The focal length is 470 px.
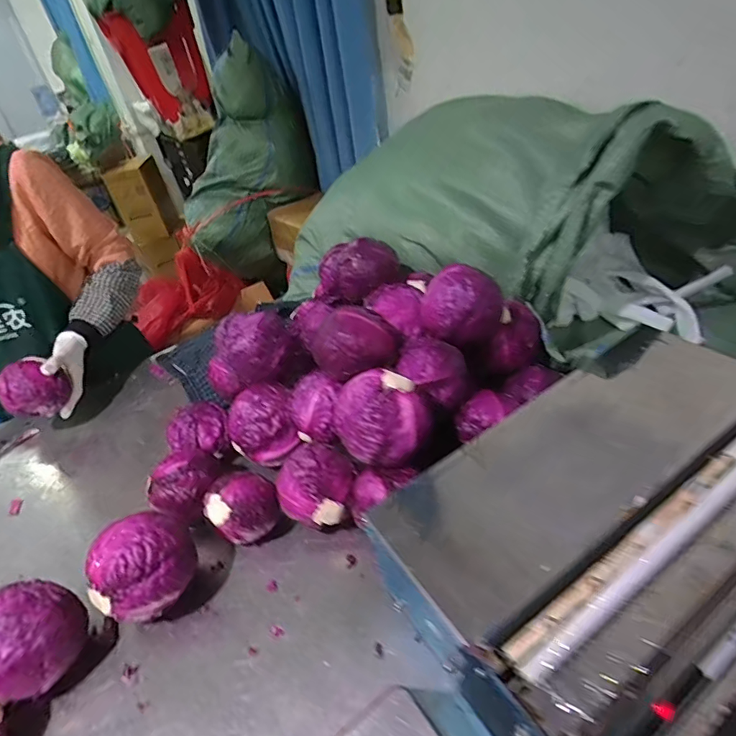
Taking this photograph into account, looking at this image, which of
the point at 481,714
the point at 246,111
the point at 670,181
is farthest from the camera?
the point at 246,111

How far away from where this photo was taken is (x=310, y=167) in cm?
191.4

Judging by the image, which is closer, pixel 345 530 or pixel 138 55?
pixel 345 530

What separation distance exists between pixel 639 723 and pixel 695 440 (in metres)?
0.281

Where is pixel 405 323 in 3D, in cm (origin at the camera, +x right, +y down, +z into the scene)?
(5.9, -6.9, 73.5)

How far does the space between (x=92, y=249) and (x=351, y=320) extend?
0.709 metres

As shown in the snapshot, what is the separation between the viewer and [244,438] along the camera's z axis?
74.0 centimetres

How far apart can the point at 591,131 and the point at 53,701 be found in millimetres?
1041

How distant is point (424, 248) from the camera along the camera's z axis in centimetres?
87.7

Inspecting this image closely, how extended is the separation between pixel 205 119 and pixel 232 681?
8.041 ft

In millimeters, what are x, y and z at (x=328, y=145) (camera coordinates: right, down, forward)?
(-150, -839, 1765)

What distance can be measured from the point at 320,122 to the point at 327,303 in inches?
48.05

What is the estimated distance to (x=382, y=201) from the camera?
0.953 metres

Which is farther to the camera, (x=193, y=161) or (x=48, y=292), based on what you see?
(x=193, y=161)

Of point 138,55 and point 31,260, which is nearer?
point 31,260

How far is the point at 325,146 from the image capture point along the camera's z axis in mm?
1779

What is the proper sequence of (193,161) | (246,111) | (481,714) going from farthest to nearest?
1. (193,161)
2. (246,111)
3. (481,714)

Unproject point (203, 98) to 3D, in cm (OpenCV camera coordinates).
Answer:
(-84.0, -137.0, 238.4)

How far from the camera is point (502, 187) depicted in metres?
0.807

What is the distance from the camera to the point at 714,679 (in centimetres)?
38.7

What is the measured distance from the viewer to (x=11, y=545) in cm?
76.8

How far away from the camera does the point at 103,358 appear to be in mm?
1036

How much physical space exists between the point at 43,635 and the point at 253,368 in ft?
1.391
